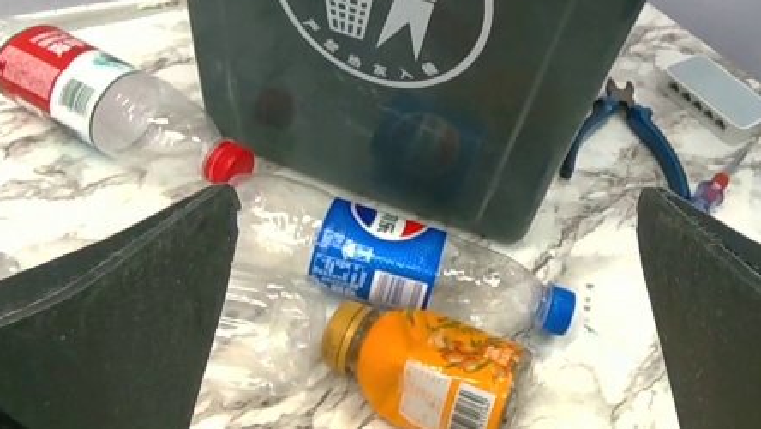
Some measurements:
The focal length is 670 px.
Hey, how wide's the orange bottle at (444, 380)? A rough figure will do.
About 0.06 meters, judging by the image.
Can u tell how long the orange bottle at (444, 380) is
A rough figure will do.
About 0.11 meters, I think.
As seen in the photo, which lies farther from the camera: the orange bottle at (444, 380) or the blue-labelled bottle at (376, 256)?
The blue-labelled bottle is the more distant one.
